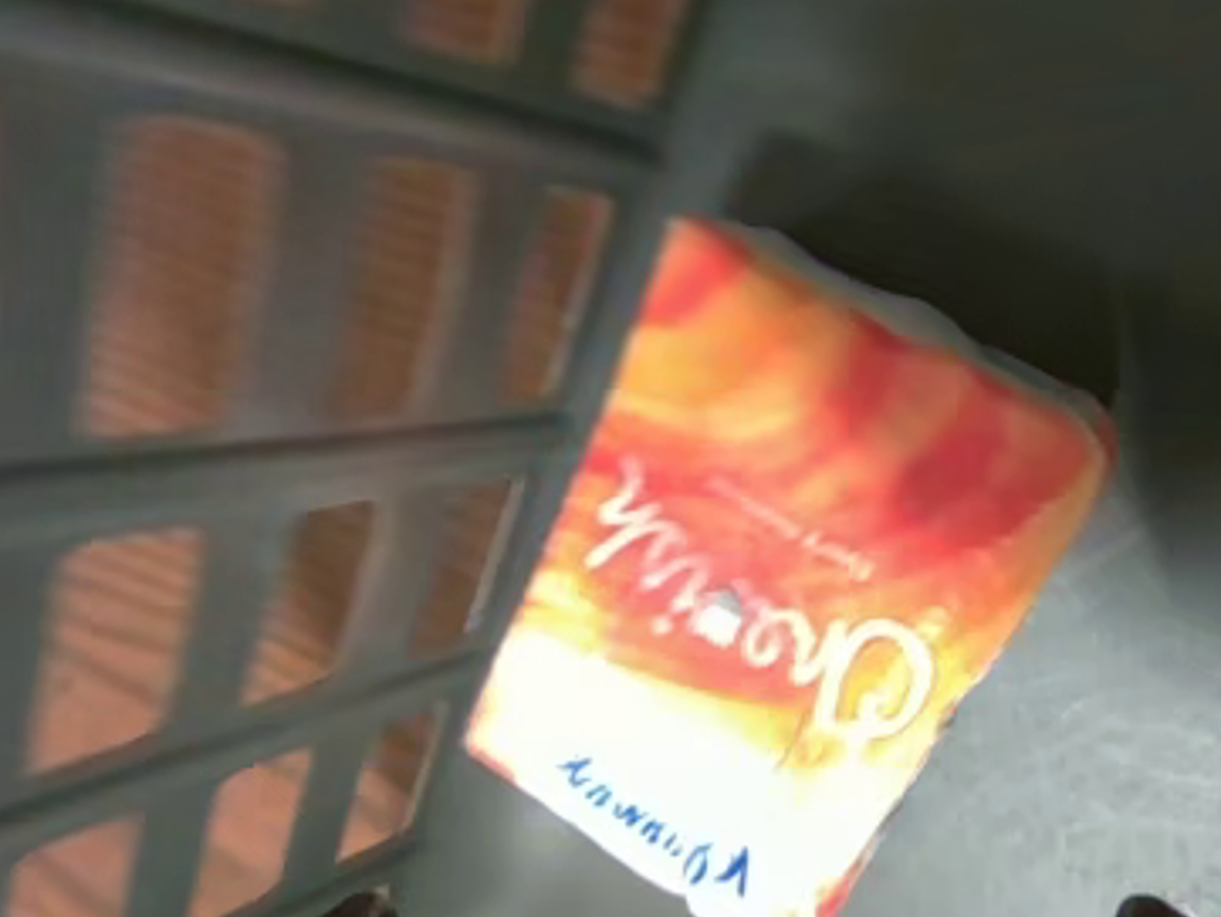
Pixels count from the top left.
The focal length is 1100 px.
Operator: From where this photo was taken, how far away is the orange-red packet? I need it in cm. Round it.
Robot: 12 centimeters
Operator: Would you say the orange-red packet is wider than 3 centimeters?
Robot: Yes
